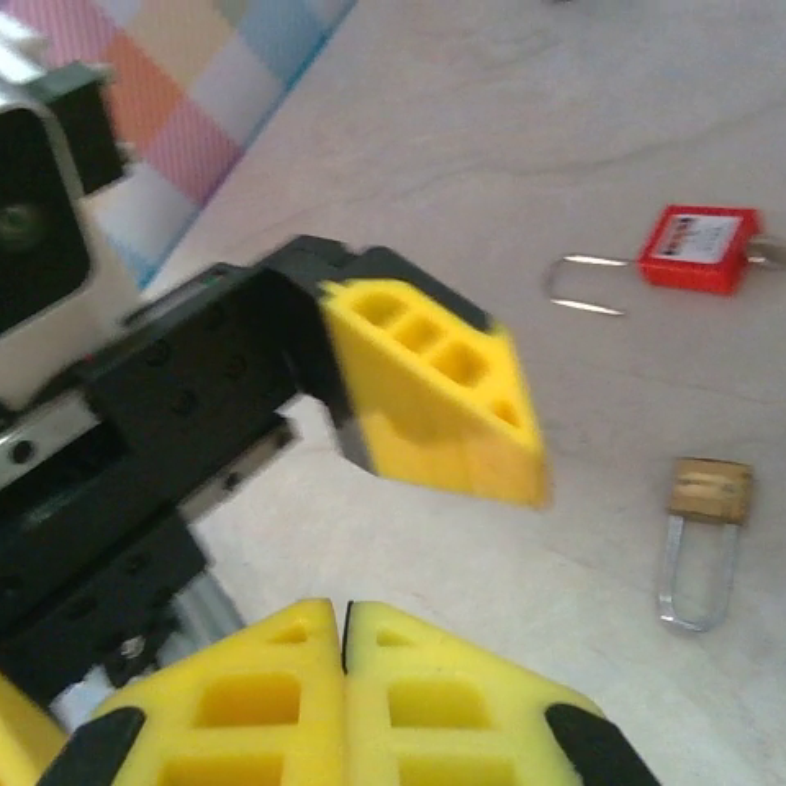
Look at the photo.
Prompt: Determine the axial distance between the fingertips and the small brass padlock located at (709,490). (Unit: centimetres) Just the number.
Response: 16.0

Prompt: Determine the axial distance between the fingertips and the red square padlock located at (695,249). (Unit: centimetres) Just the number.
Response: 24.8

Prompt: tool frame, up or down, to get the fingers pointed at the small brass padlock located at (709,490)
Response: down

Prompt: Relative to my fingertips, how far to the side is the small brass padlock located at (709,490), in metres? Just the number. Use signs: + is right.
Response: +0.159

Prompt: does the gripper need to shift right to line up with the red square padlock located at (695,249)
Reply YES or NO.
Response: YES

